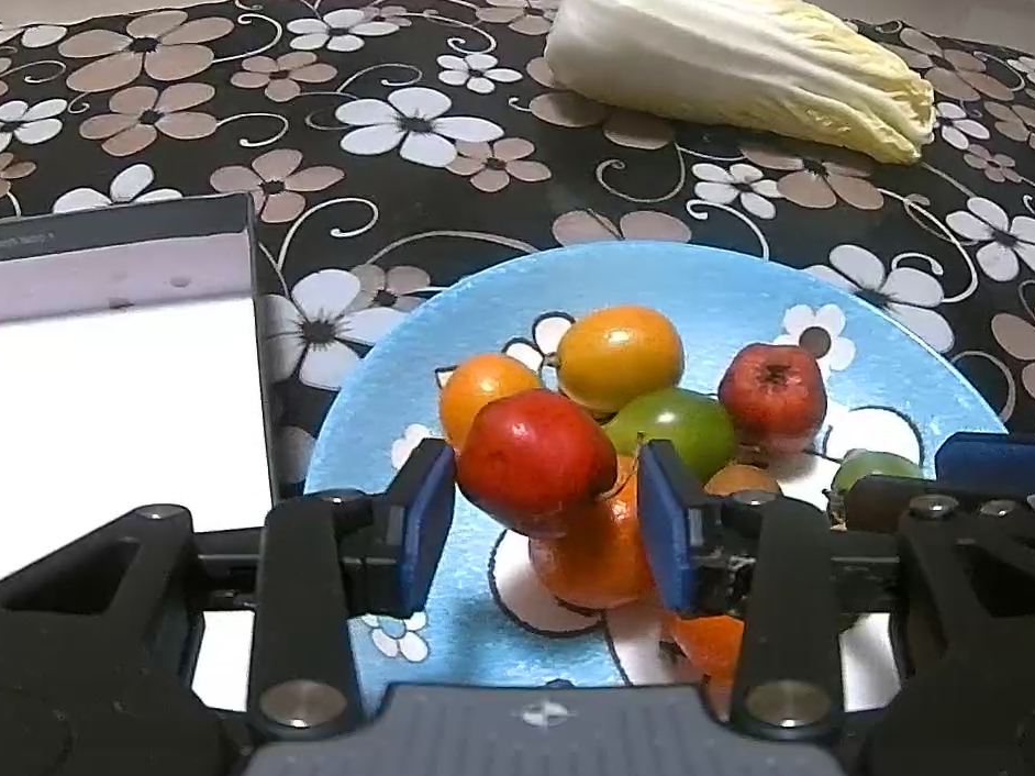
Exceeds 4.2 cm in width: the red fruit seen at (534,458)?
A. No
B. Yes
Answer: A.
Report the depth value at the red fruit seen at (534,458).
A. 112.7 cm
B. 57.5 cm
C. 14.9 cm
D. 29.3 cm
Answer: C.
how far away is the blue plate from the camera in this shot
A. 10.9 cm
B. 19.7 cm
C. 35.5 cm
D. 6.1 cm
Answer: B.
